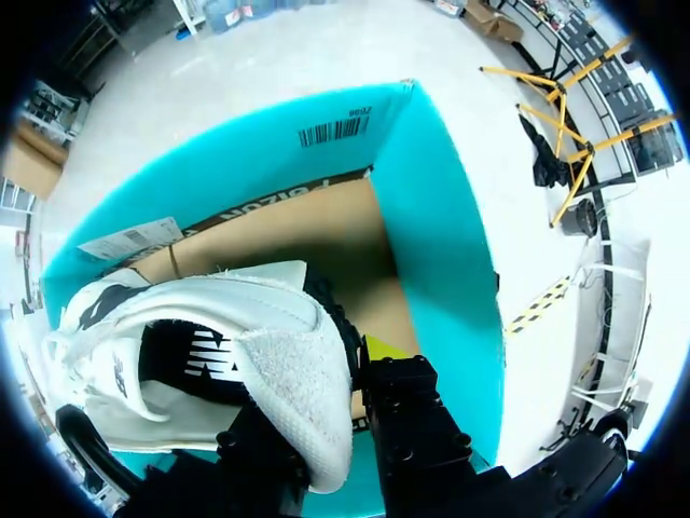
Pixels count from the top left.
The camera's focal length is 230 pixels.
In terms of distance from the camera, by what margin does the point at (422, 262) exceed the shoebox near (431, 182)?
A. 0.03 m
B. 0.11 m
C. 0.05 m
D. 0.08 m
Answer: C
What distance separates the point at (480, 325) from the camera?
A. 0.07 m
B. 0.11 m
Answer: B
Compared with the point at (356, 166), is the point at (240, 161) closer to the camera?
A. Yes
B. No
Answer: A
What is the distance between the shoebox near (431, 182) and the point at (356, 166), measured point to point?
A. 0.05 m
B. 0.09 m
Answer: B
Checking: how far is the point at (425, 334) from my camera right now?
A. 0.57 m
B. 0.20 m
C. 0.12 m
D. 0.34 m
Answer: B
